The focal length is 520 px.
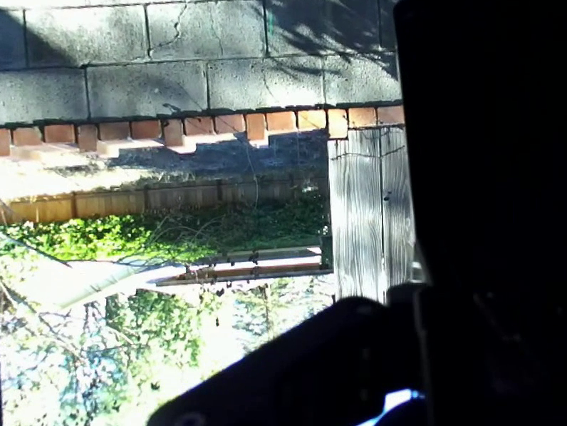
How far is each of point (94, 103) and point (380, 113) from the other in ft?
3.210

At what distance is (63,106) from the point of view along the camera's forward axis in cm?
187.2

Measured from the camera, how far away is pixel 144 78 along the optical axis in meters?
1.848

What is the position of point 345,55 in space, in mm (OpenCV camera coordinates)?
(219, -547, 1810)

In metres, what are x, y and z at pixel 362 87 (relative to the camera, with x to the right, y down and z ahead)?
(0.280, -0.439, 1.814)

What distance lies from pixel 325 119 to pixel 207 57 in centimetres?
45.3

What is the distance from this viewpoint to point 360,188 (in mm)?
1888

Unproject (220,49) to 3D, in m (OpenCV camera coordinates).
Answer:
(-0.211, -0.558, 1.829)

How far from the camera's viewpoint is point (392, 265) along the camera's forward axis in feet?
6.197

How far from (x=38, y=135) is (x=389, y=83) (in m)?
1.217

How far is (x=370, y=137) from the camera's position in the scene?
6.095 ft

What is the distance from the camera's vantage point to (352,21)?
1.802 meters

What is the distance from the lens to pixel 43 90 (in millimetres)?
1873

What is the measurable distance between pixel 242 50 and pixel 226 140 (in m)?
0.311

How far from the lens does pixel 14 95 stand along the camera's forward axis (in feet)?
6.173

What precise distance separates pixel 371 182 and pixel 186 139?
665mm

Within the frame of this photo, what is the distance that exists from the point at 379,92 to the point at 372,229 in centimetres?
49.0

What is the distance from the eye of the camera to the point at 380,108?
1818mm
